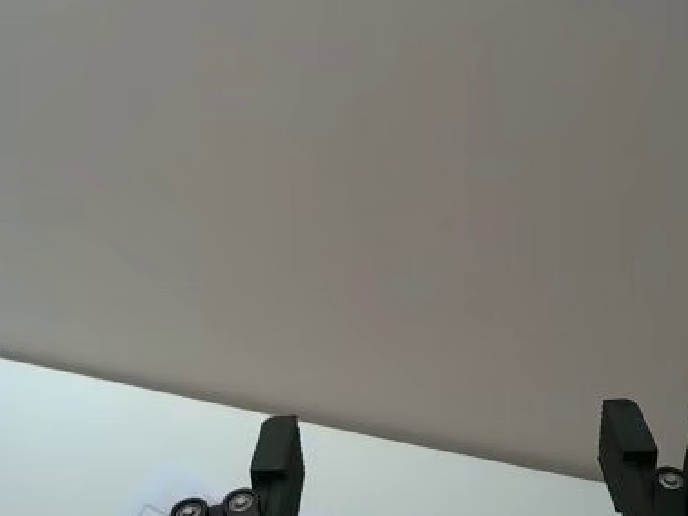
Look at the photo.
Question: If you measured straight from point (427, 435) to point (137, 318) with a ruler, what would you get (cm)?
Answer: 23.3 cm

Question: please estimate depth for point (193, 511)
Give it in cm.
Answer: 14.5 cm

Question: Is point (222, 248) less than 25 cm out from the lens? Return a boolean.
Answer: False

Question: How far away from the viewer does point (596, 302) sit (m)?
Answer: 0.405 m

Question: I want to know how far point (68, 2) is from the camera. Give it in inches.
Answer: 18.7 in

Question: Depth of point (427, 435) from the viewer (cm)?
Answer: 49.0 cm

